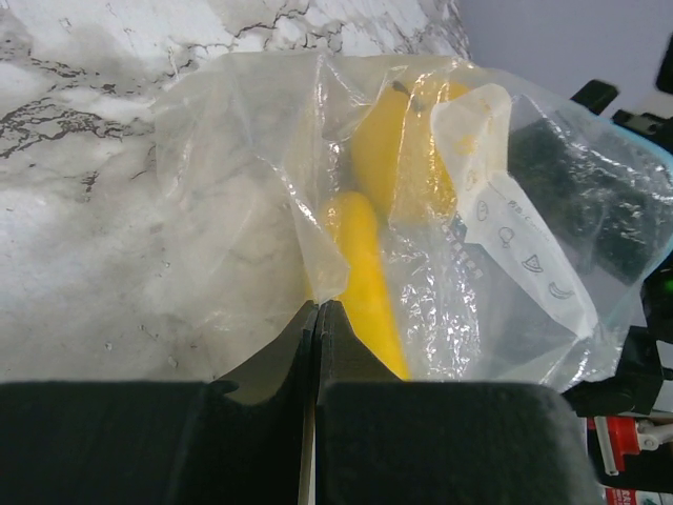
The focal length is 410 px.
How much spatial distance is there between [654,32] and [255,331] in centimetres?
66.1

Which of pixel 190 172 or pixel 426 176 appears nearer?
pixel 190 172

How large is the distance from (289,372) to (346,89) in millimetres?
160

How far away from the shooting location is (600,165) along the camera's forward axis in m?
0.22

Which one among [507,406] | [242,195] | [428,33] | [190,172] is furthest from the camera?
[428,33]

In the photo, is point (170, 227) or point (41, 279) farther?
point (170, 227)

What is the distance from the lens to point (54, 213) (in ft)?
0.40

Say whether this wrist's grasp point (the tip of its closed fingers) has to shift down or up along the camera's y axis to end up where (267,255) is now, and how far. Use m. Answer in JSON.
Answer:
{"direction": "up", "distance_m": 0.020}

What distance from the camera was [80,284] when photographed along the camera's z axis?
0.13 m

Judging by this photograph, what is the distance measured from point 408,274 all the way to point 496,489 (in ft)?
0.56

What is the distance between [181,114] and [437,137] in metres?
0.12

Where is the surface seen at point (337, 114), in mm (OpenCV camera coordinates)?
(-2, -70, 202)

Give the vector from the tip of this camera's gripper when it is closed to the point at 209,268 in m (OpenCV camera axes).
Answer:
(-0.046, -0.014, 0.018)

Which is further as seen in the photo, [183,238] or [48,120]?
[183,238]

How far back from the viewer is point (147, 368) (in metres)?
0.14

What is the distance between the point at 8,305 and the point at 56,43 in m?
0.08

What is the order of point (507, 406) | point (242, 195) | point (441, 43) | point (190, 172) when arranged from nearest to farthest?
1. point (507, 406)
2. point (190, 172)
3. point (242, 195)
4. point (441, 43)

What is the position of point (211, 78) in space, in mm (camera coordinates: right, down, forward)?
(-57, -80, 182)

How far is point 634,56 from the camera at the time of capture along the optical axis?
1.818 feet

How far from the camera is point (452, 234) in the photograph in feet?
0.67

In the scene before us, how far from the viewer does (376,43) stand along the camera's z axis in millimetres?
336

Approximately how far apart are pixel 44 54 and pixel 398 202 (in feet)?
0.48

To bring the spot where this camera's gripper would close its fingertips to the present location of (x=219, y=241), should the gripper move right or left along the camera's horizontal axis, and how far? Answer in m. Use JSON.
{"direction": "left", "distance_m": 0.044}

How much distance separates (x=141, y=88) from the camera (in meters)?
0.15

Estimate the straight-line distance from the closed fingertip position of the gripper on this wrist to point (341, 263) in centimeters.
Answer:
3.2

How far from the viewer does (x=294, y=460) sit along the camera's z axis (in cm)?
6.6

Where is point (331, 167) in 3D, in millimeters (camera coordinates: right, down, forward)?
(-4, -44, 202)
